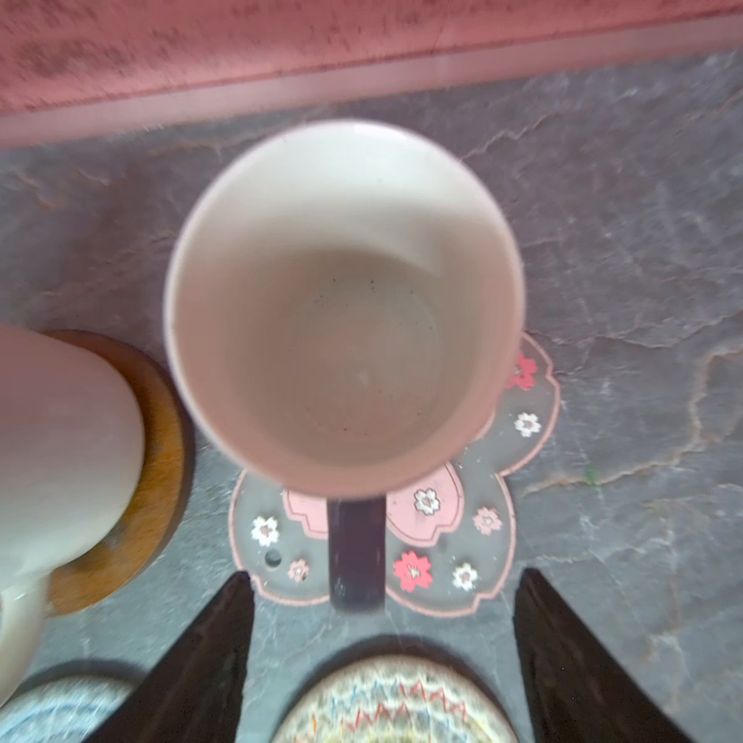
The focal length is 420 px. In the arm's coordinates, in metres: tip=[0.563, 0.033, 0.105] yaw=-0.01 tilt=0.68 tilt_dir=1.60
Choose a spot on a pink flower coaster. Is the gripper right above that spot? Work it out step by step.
Pink flower coaster: at (449, 517)
Going straight down, the gripper lands at: (374, 585)
Error right in the image ≈ 0.029 m
Error up in the image ≈ 0.006 m
Image right, in the arm's axes = (cos(yaw), sin(yaw)) = (cos(-0.01), sin(-0.01)) = (1.000, -0.010)
Image up, in the arm's axes = (-sin(yaw), cos(yaw)) = (0.010, 1.000)
Move = error right · image right + error up · image up = 0.029 · (1.000, -0.010) + 0.006 · (0.010, 1.000) = (0.029, 0.006) m
Goal = tip + move = (0.563, 0.033) + (0.029, 0.006) = (0.592, 0.039) m
Distance to move = √(0.029² + 0.006²) = 0.030 m
Lined up (within 0.02 m)? 0.030 ≥ 0.02, so no
